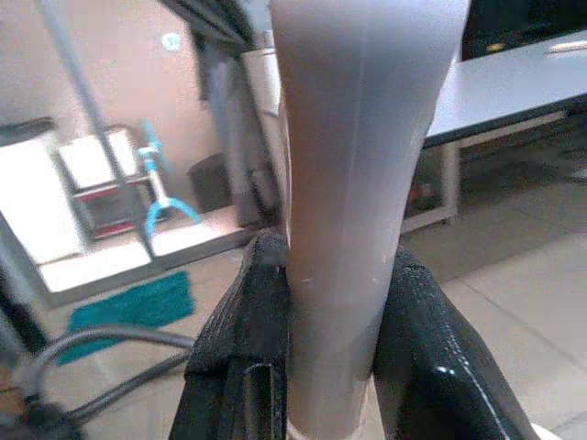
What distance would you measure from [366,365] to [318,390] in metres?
0.01

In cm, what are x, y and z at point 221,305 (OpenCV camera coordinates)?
(-1.4, 1.6, 7.2)

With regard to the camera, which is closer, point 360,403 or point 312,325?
point 312,325

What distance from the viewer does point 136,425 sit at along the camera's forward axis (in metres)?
0.90

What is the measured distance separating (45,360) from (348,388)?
3.170 feet

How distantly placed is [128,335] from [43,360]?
190 mm

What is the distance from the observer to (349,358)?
76mm

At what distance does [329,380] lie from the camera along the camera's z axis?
0.08 meters

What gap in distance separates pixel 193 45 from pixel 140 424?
3.658 feet

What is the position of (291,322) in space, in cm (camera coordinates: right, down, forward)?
(-0.1, 2.0, 7.2)

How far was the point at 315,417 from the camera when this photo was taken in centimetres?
8.8

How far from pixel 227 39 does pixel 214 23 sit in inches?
2.37

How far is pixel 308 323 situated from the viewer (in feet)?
0.23

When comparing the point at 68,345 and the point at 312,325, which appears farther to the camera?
the point at 68,345

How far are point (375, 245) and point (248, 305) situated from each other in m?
0.02

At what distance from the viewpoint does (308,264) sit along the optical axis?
0.213 feet

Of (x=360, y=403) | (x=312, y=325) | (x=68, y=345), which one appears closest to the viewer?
(x=312, y=325)

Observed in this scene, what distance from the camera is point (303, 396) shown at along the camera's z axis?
8.3cm

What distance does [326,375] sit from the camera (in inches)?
3.06

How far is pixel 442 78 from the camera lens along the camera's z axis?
0.208 ft

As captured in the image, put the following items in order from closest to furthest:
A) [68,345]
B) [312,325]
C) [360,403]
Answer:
[312,325], [360,403], [68,345]

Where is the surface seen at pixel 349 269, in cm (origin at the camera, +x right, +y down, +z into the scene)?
(0.9, 0.8, 6.3)
